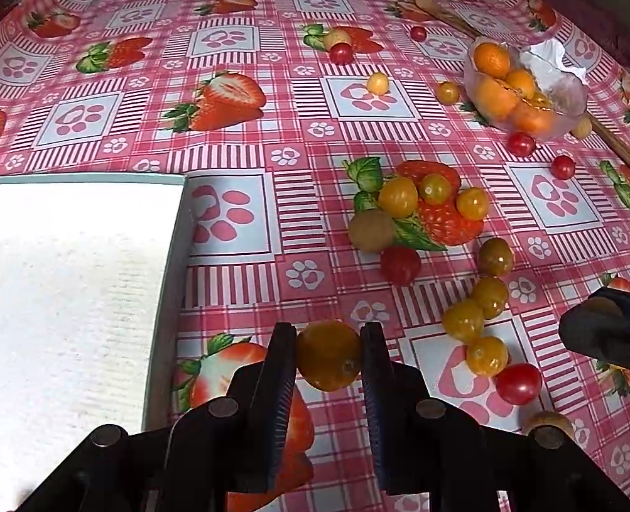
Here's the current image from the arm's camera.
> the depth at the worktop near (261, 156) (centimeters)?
~25.5cm.
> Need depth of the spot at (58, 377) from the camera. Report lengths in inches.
~6.0in.
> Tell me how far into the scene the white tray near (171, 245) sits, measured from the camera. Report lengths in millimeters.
~164mm.
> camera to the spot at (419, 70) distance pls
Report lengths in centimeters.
~34.6cm.
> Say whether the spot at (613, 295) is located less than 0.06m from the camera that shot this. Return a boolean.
False
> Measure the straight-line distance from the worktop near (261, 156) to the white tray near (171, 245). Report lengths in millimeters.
~113mm.
